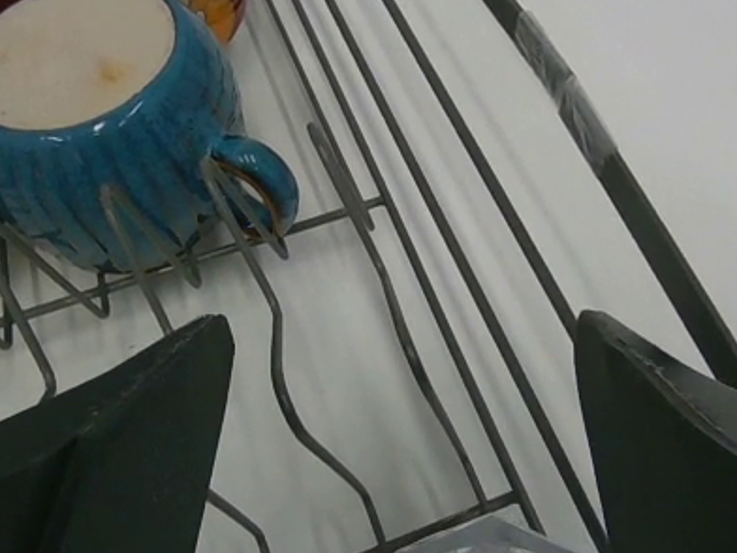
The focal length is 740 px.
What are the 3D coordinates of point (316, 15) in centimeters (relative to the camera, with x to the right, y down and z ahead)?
(-2.4, -12.4, 34.3)

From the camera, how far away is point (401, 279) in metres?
0.27

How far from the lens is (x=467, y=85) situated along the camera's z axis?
316mm

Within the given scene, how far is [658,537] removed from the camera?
0.10 m

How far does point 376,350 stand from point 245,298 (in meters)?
0.05

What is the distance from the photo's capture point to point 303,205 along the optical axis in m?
0.29

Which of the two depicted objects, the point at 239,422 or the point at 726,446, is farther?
the point at 239,422

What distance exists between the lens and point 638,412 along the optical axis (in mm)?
108

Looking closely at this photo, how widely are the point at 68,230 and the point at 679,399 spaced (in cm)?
17.9

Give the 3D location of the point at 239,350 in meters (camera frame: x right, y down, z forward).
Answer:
(-0.044, 0.025, 0.256)

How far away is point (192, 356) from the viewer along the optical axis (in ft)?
0.42

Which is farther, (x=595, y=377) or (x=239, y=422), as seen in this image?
(x=239, y=422)

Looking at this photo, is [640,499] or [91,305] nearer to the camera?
[640,499]

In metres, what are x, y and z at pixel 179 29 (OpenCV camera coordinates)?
(-0.055, -0.073, 0.213)

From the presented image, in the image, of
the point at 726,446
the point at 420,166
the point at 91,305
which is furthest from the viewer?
the point at 420,166

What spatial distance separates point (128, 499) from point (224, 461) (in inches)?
5.50

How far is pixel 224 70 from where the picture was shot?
8.97 inches

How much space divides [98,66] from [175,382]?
12.5cm

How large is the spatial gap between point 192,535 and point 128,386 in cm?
3.6

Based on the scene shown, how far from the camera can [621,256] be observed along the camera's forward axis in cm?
26.8

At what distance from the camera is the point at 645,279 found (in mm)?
263

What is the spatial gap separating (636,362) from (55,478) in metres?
0.08

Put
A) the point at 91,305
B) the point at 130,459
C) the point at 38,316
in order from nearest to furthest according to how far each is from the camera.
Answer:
the point at 130,459 < the point at 91,305 < the point at 38,316
